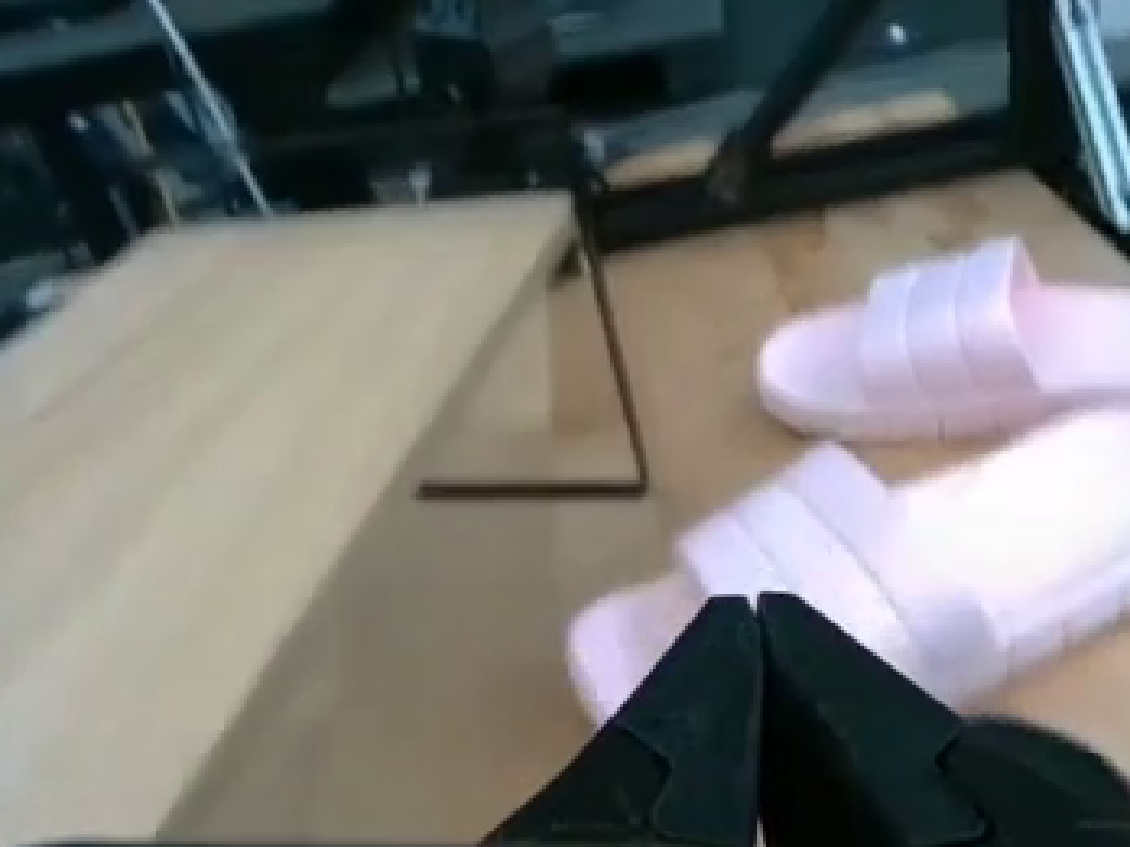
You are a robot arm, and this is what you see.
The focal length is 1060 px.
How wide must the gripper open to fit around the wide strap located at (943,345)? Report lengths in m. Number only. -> 0.068
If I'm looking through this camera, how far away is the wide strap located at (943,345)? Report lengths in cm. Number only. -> 46.2
